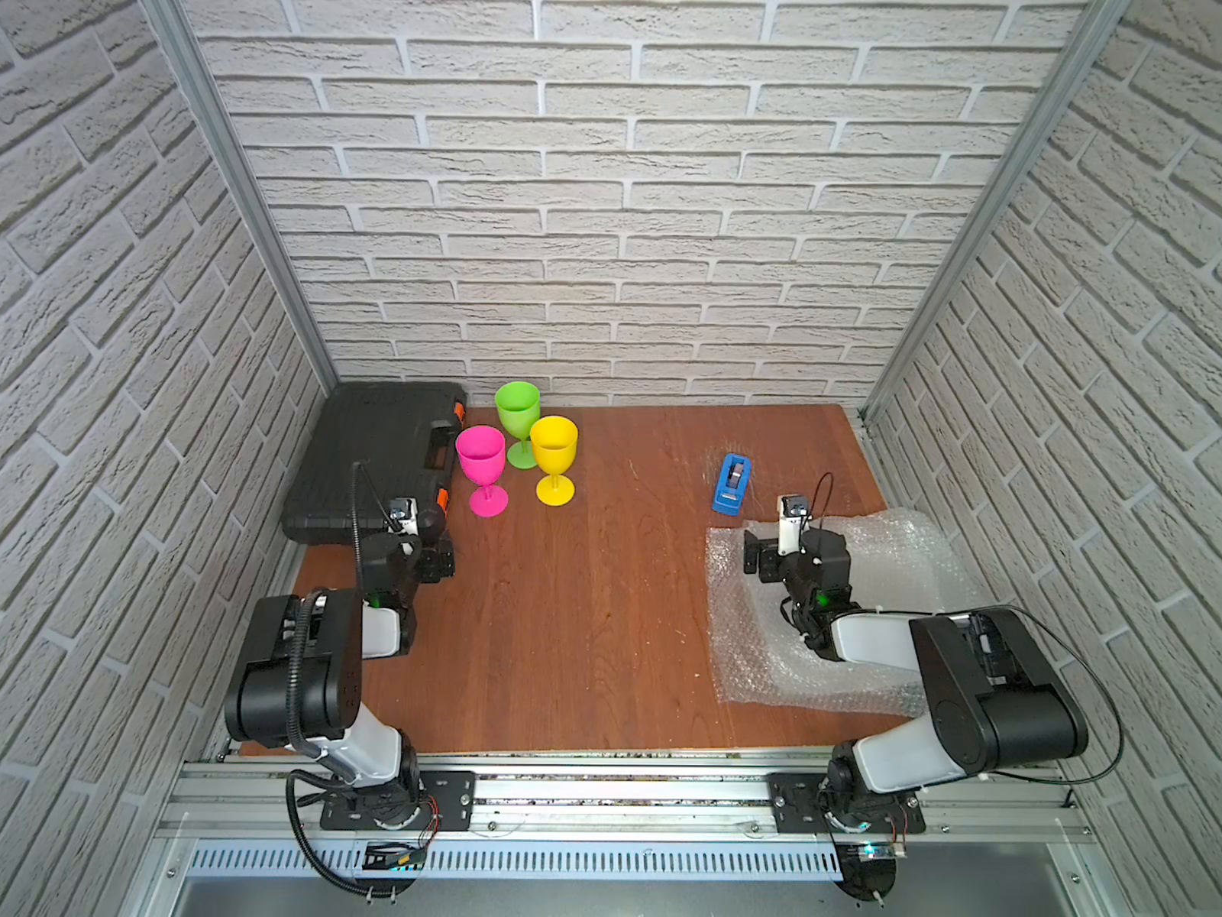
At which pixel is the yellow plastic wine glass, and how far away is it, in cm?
(554, 437), 100.1 cm
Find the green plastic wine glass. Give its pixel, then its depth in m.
(518, 403), 1.049 m
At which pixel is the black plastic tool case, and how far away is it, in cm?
(355, 416), 111.5 cm
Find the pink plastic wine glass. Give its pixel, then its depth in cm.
(483, 454), 94.1 cm
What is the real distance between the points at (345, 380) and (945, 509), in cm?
122.6
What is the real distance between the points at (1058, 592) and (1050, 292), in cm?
42.7
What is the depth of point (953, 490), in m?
0.999
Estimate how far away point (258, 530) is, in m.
0.951
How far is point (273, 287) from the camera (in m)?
0.992
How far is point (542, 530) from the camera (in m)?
1.033
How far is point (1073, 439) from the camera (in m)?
0.754
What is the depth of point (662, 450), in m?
1.163
